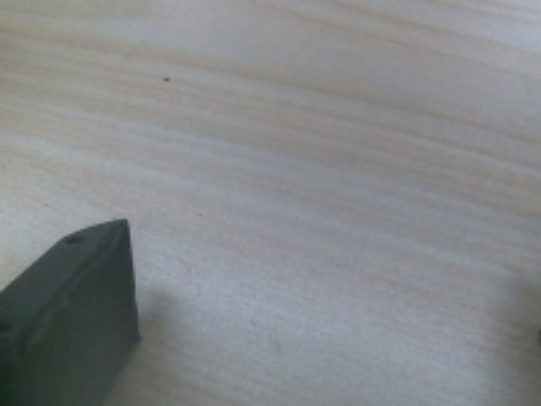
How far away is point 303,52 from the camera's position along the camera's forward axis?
0.455 feet

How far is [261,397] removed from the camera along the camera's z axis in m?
0.10

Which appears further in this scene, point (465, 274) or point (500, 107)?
point (500, 107)

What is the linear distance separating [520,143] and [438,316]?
4.8cm

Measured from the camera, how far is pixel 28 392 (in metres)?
0.06

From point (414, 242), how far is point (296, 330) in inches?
1.22

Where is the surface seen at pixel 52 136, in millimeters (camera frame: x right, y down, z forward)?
(-51, -16, 129)

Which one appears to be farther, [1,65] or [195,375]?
[1,65]

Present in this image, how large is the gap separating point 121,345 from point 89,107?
0.219 feet

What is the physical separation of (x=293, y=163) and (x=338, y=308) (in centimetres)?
3.5

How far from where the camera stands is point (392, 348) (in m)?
0.10

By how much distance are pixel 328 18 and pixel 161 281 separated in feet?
0.27

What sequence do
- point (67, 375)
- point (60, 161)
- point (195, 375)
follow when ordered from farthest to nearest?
point (60, 161) → point (195, 375) → point (67, 375)

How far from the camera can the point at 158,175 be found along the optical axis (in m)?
0.12

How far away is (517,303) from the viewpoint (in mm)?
102

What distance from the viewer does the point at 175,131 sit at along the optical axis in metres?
0.13

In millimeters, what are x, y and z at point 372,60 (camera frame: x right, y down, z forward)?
(26, -36, 136)

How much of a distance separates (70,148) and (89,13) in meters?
0.04

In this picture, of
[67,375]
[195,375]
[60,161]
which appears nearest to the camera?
[67,375]

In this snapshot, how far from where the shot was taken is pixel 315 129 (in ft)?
0.42

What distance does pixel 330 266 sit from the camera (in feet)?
0.36

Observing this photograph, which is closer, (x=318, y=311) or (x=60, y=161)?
(x=318, y=311)

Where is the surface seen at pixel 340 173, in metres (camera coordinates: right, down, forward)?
(0.016, -0.007, 0.120)
